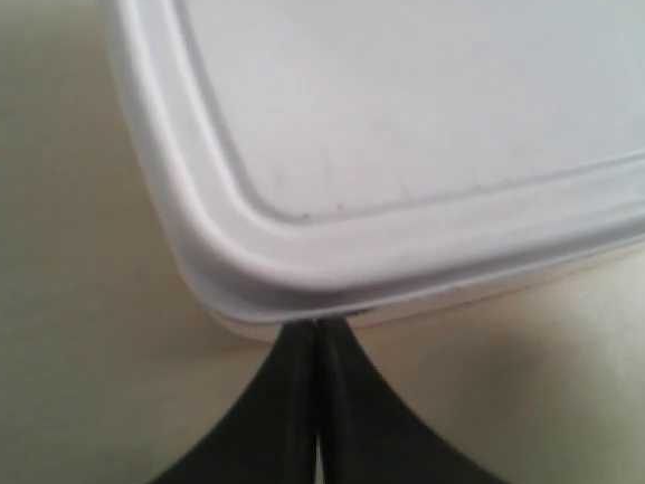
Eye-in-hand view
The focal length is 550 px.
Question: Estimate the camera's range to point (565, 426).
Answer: Maybe 15.5 cm.

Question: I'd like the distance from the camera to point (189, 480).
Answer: Point (189, 480) sits about 6.4 cm away.

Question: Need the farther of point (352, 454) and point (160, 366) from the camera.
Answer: Point (160, 366) is the farther one.

